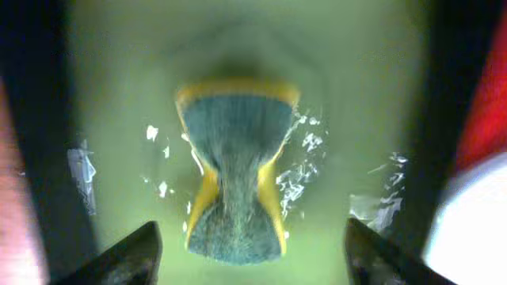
fingers to the sponge how far
(Unit: centimeters)
3.4

